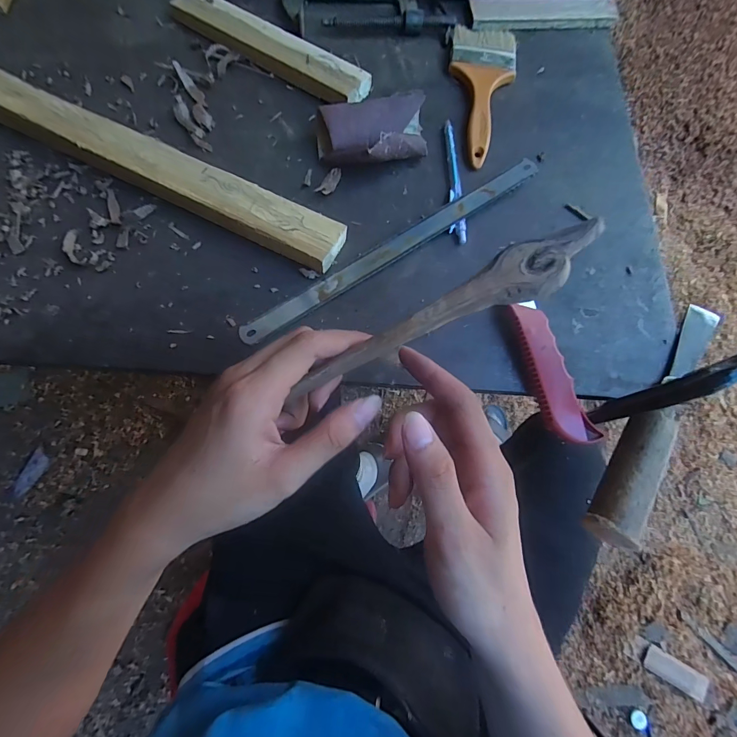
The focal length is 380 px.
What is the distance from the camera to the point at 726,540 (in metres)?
0.98

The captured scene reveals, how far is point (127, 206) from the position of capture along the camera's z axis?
33.7 centimetres

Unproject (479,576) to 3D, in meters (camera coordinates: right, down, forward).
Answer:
(0.055, 0.103, 0.188)

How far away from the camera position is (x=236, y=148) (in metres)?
0.37

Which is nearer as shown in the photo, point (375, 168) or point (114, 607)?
point (114, 607)

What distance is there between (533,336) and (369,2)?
0.45 meters

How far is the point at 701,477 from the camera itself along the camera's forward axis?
100.1cm

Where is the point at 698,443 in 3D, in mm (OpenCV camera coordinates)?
(893, 202, 1025)

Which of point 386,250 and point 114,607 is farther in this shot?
point 386,250

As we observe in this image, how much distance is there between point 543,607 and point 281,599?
0.953 feet

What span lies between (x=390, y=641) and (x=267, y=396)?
299 mm

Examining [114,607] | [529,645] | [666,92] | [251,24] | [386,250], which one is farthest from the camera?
[666,92]

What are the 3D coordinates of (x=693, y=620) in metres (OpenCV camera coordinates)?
(0.809, 0.626, 0.942)

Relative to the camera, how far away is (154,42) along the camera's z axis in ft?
1.36

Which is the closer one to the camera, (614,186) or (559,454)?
(614,186)

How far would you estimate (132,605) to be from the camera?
0.794 ft

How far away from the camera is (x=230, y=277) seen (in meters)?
0.32

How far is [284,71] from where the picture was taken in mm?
392

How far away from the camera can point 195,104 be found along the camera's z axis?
37.4 centimetres

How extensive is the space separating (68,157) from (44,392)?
37.03 inches

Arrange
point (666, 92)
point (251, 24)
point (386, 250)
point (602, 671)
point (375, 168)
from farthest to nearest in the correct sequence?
point (666, 92), point (602, 671), point (251, 24), point (375, 168), point (386, 250)

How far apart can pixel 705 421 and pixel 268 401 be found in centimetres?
129.3

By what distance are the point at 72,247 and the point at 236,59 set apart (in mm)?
266
